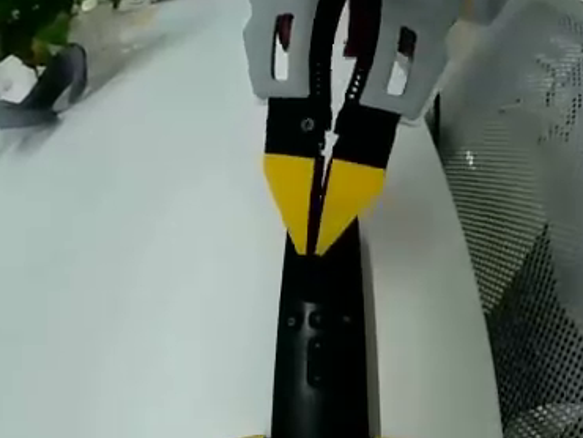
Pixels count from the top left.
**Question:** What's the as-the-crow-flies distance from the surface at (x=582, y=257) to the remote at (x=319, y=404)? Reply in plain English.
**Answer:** The real-world distance between the surface at (x=582, y=257) and the remote at (x=319, y=404) is approximately 16.5 centimeters.

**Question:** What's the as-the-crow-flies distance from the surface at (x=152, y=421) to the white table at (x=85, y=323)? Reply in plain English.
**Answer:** The real-world distance between the surface at (x=152, y=421) and the white table at (x=85, y=323) is approximately 7.4 centimeters.

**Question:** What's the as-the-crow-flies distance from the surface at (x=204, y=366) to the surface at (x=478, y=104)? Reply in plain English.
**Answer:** The real-world distance between the surface at (x=204, y=366) and the surface at (x=478, y=104) is approximately 25.9 centimeters.

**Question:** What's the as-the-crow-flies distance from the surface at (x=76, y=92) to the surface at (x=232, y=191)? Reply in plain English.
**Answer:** The real-world distance between the surface at (x=76, y=92) and the surface at (x=232, y=191) is approximately 37.9 centimeters.

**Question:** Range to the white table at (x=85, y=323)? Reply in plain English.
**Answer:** The camera is separated from the white table at (x=85, y=323) by 15.9 centimeters.

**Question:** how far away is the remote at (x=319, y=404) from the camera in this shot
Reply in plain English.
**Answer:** From the lens, the remote at (x=319, y=404) is about 11.1 centimeters away.

